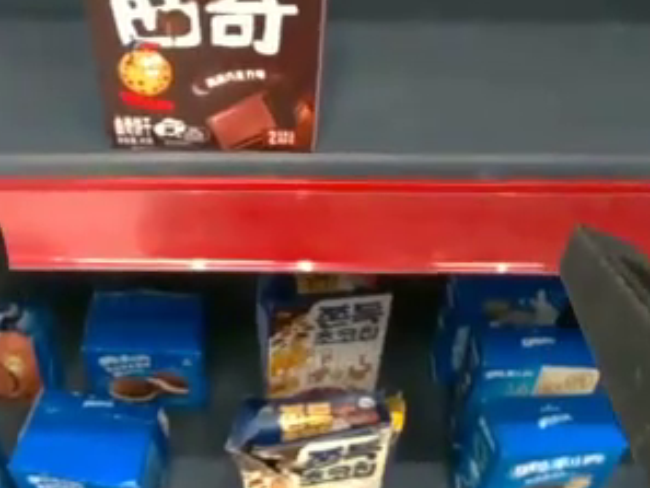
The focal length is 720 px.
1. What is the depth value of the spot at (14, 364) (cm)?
approximately 58.5 cm
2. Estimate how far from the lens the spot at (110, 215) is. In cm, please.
approximately 25.2 cm
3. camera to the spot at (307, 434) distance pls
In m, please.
approximately 0.476 m
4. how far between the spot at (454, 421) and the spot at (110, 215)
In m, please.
approximately 0.447 m
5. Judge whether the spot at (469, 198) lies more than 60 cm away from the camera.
no
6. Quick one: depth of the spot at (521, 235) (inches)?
approximately 10.3 in
